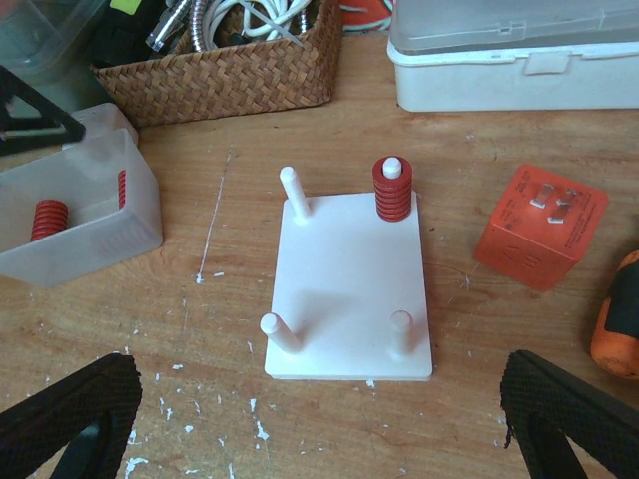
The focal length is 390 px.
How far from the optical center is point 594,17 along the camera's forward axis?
11.74 inches

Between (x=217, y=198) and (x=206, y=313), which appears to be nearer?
(x=206, y=313)

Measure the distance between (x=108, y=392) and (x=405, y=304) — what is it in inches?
9.32

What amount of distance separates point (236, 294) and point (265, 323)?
0.350 ft

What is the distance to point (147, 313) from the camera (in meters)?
0.347

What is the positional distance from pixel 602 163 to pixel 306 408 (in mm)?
326

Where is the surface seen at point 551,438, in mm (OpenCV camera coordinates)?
(50, 42, 81)

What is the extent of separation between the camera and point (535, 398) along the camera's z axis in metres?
0.080

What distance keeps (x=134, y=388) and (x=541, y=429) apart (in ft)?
0.308

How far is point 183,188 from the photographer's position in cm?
42.0

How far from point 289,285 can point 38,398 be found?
9.87 inches

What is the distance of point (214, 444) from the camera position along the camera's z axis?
0.916 feet

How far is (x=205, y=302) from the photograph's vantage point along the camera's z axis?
0.341 m

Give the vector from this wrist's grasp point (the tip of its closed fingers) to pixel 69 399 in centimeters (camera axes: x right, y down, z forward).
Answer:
(-4.7, -0.3, -2.4)

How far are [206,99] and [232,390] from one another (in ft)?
1.014

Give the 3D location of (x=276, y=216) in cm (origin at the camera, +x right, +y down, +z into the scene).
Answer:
(-3.9, -2.1, 37.6)

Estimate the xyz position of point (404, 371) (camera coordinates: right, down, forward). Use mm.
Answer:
(61, 92, 266)

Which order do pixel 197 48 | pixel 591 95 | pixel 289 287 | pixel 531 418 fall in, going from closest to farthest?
pixel 531 418, pixel 289 287, pixel 591 95, pixel 197 48

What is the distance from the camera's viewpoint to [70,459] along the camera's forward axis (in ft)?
0.264

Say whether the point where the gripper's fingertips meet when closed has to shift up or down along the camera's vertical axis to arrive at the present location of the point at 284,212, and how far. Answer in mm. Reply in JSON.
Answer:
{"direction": "up", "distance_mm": 56}

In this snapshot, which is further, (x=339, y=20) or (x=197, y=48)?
(x=339, y=20)

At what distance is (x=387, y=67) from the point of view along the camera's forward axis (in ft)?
1.498

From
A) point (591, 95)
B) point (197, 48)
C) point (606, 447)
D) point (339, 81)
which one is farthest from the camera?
point (339, 81)

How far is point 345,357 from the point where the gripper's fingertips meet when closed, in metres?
0.192

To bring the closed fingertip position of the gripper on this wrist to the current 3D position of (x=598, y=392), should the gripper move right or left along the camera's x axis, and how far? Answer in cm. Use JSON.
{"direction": "right", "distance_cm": 5.0}

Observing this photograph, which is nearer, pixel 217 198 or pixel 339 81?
pixel 217 198

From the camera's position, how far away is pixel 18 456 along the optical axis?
2.38 inches
